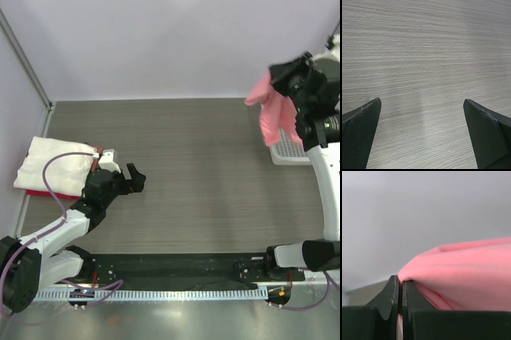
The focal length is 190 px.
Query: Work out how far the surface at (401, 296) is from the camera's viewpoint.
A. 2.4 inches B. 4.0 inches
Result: B
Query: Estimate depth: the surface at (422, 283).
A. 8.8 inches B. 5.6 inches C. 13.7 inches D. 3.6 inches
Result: B
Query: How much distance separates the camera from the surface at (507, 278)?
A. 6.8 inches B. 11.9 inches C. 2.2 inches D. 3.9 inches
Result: A
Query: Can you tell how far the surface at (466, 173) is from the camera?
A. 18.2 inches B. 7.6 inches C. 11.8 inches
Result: A
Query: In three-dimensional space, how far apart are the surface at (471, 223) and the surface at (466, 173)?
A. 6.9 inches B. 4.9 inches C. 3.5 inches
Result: A
